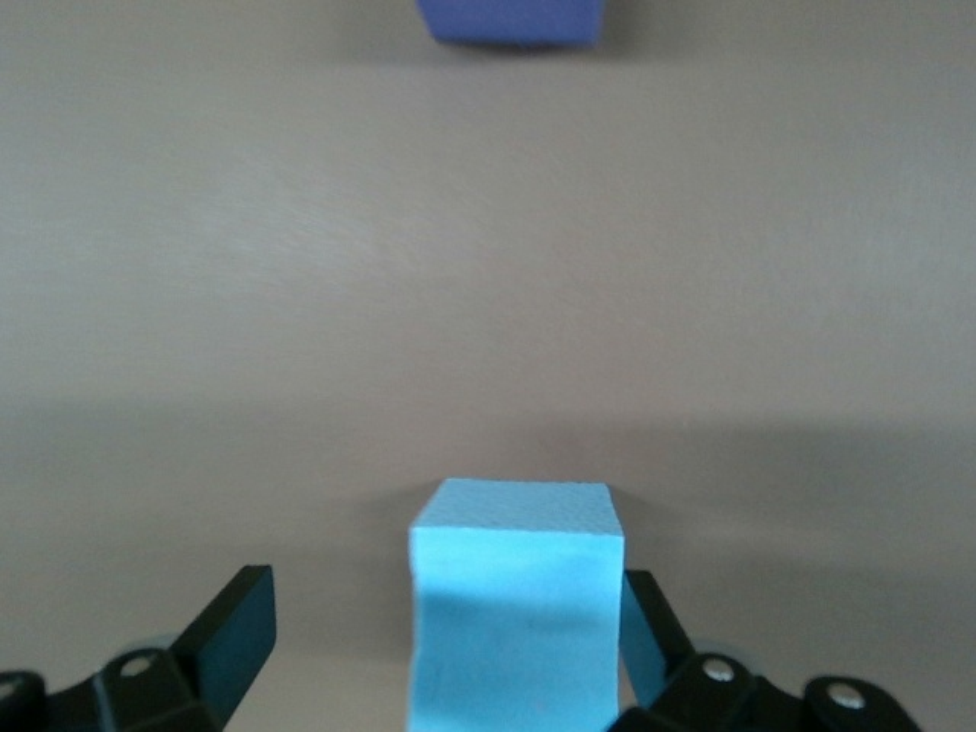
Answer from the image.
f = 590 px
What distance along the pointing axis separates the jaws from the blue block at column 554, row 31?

5.1cm

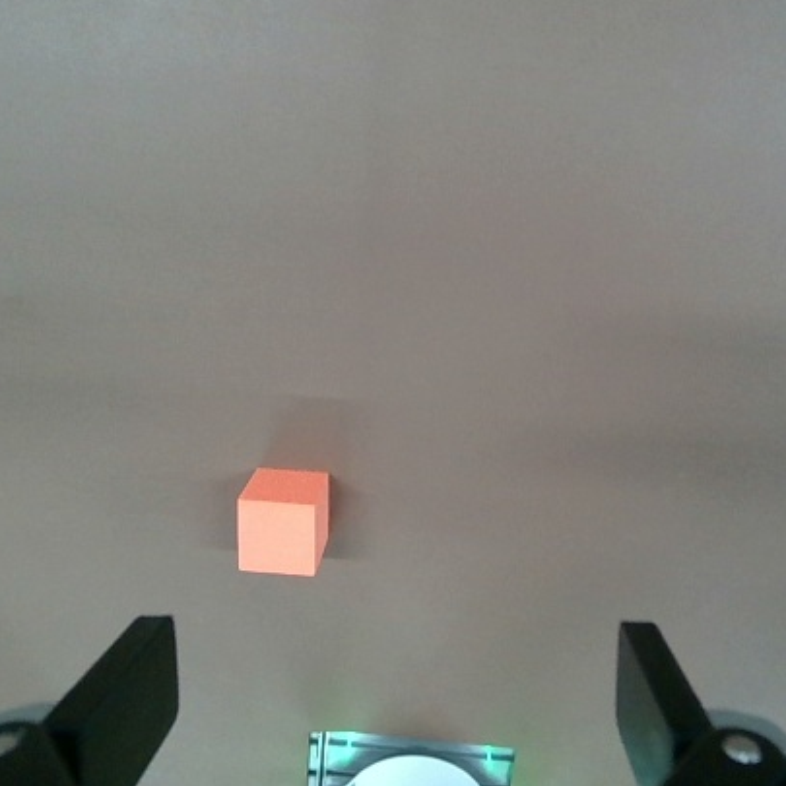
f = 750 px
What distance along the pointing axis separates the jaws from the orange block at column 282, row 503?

40.9cm

